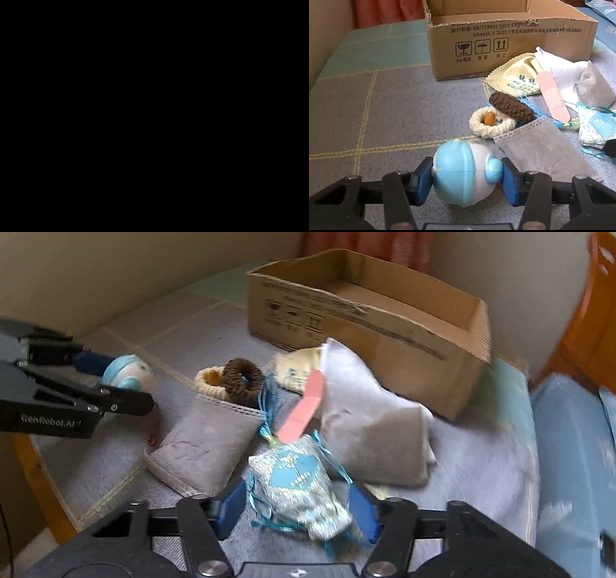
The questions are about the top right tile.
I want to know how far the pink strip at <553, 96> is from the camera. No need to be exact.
I'd say 245 mm.
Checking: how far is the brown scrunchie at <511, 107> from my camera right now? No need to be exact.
I'd say 207 mm.
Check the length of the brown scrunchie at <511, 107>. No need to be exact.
I'd put the brown scrunchie at <511, 107> at 47 mm.
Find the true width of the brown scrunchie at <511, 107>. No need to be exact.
Probably around 18 mm.
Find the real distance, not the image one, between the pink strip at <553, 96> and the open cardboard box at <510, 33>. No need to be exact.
About 94 mm, straight-line.
